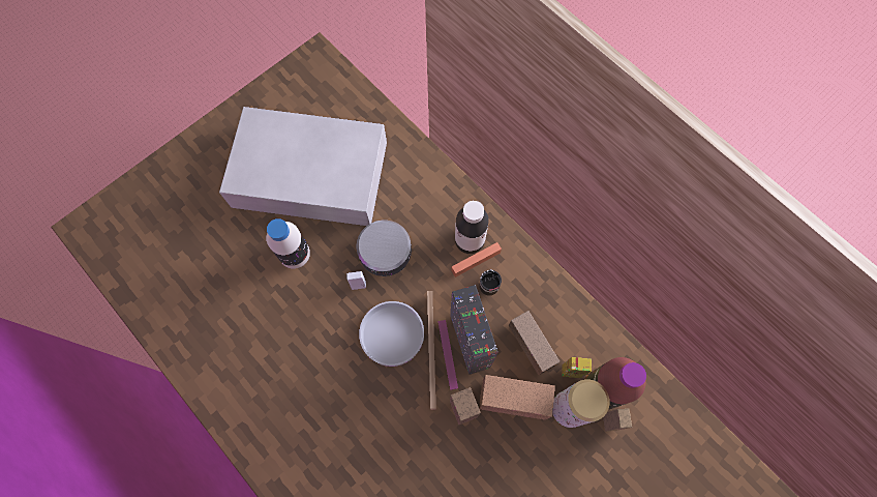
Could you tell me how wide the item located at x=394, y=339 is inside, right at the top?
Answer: ~9.3cm
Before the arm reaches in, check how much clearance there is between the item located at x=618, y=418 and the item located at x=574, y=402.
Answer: ~2.3cm
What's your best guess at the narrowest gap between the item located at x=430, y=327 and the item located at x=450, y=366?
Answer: ~0.7cm
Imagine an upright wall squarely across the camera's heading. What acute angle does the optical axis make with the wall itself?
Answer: ~19 deg
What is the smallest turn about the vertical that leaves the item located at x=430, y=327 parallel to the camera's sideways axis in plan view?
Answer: ~88 deg
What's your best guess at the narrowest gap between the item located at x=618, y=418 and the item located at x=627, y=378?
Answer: ~0.5cm
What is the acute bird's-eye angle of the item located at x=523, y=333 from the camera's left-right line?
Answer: ~61 deg
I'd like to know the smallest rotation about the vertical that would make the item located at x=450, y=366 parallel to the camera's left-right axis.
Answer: ~80 deg
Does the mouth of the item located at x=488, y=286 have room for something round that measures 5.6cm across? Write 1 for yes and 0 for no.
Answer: 0
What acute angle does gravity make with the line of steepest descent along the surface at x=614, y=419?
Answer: ~1 deg
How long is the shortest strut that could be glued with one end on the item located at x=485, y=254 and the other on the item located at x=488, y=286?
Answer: ~2.2cm
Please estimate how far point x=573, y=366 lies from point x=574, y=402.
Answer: ~8.6cm
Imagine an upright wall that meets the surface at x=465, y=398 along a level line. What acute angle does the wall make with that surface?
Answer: ~90 deg
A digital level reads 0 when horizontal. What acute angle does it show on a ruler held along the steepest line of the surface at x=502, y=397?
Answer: ~0 deg
